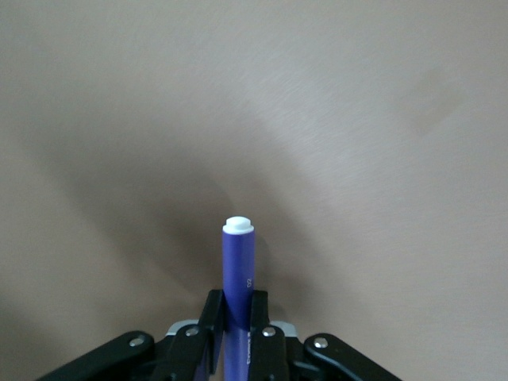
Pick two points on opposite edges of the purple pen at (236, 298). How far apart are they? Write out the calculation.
Physical size ≈ 1.2 cm
Opposite edges: (225, 298), (251, 298)
Size in pixels = 251 - 225 = 26 px
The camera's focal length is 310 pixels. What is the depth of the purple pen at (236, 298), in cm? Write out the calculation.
Depth = focal length * physical size / size in pixels = 310 * 1.2 / 26 = 14.3 cm
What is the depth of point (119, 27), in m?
0.150
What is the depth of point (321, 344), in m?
0.108
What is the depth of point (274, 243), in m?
0.163
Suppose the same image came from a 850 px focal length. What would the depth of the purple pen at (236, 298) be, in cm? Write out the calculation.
Depth = focal length * physical size / size in pixels = 850 * 1.2 / 26 = 39.2 cm
